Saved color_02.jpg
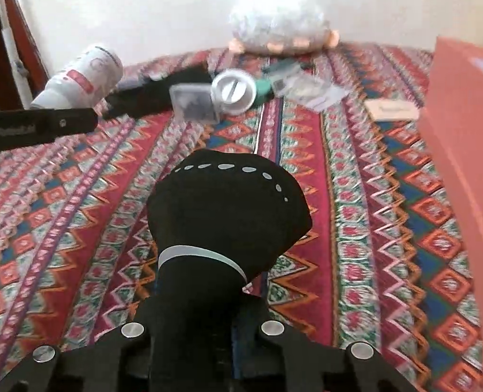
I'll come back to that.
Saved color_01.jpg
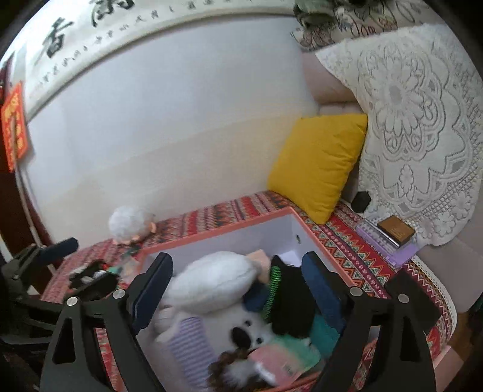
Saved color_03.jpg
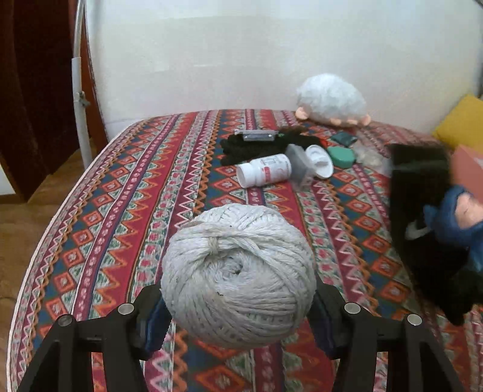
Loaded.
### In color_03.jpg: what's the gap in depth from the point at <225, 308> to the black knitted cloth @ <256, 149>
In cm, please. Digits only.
26.9

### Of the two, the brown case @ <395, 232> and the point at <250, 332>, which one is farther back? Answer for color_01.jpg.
brown case @ <395, 232>

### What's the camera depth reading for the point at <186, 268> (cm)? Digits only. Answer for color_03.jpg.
6.7

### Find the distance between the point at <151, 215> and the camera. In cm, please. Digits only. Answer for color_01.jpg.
65.3

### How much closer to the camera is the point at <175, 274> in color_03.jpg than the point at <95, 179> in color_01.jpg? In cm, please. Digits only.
56.6

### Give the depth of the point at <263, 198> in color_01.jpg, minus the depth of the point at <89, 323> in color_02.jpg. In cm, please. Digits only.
53.6

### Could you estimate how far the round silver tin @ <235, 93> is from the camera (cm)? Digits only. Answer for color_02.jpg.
33.6

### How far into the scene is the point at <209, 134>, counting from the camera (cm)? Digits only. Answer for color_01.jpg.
68.1

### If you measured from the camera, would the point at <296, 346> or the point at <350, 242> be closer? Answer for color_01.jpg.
point at <296, 346>

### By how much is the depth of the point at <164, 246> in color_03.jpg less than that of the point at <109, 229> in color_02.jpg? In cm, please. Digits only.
3.8

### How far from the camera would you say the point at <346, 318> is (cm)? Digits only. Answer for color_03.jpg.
5.6

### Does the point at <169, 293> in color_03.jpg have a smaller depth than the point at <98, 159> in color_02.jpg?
yes

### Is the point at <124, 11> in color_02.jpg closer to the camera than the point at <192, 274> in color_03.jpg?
no

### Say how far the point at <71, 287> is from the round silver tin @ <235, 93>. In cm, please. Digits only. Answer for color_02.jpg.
27.3

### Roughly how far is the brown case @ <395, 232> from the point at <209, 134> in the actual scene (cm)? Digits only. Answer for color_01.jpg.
69.6

